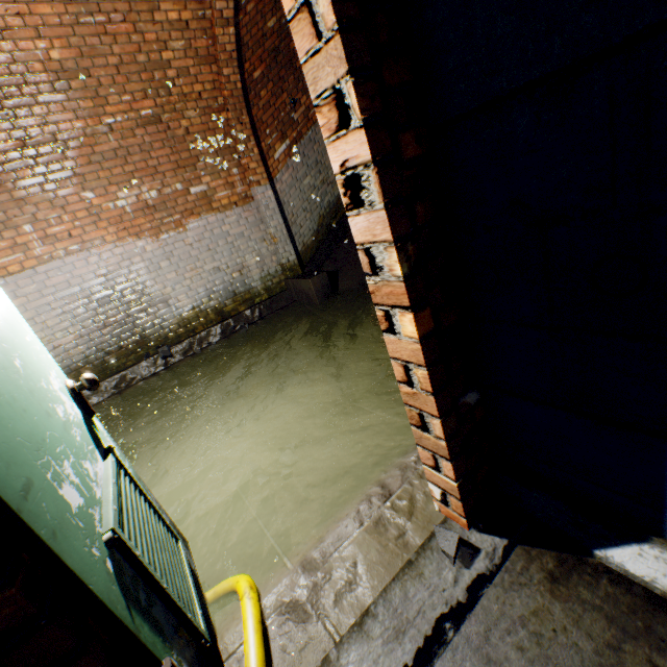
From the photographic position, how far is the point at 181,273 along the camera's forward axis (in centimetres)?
512

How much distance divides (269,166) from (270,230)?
109cm

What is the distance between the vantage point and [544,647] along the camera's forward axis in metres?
1.09

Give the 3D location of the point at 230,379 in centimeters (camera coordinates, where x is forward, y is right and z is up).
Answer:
(468, -144, -65)

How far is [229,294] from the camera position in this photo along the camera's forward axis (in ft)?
18.3

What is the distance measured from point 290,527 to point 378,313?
159cm

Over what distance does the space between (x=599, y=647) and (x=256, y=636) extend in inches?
46.5

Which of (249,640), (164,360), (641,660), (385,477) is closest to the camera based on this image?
(641,660)

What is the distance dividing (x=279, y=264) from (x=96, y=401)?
3.48 meters

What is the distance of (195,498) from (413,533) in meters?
2.20

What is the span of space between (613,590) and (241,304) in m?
5.41

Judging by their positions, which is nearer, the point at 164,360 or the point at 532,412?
the point at 532,412

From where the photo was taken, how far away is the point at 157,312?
5.01m

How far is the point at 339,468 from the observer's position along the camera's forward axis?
2.45 metres

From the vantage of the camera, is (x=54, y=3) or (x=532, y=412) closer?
(x=532, y=412)

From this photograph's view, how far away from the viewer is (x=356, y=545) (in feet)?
5.18

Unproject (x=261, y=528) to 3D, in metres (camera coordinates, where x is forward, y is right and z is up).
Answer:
(2.21, -0.48, -1.29)

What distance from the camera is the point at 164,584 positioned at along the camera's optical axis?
1.10 metres

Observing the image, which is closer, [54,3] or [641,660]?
[641,660]

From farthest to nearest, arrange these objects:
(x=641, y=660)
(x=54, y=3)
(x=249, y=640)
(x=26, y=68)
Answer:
(x=26, y=68) → (x=54, y=3) → (x=249, y=640) → (x=641, y=660)

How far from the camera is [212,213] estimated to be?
5.23 meters

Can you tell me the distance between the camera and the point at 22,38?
10.9ft

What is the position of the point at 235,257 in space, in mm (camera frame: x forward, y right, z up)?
(5547, -1638, 1257)
